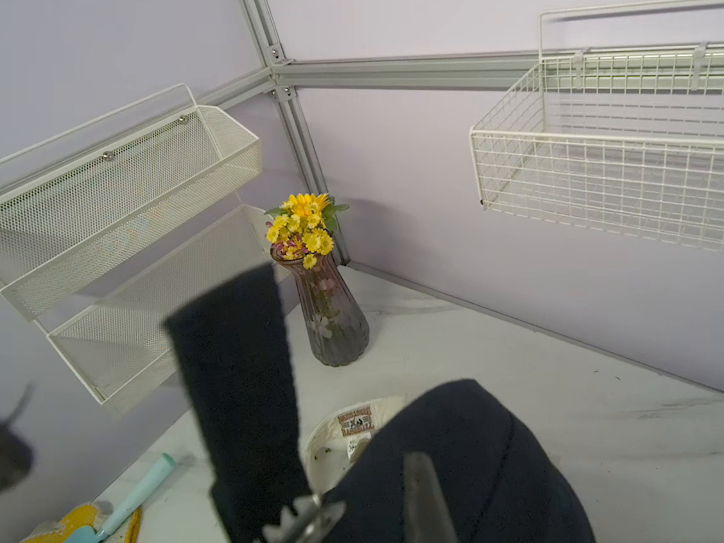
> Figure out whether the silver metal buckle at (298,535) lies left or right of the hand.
left
